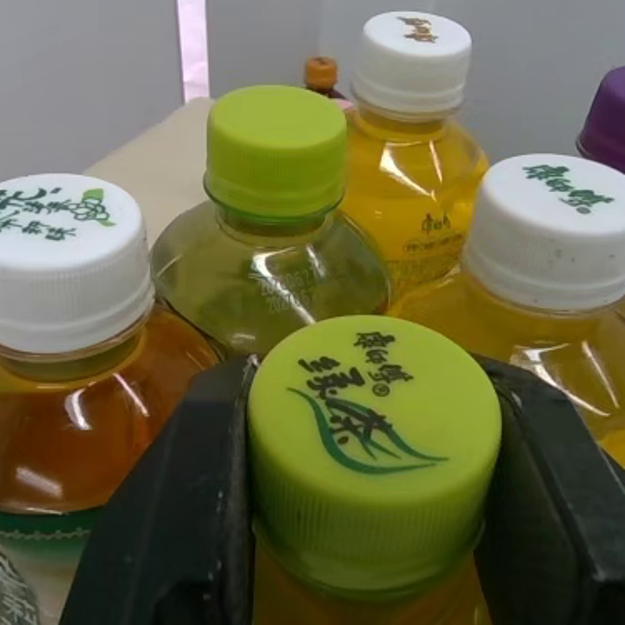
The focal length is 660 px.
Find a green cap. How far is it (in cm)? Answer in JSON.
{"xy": [374, 442], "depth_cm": 7.4}
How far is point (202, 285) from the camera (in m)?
0.15
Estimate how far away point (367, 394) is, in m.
0.08
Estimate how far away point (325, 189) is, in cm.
13.9
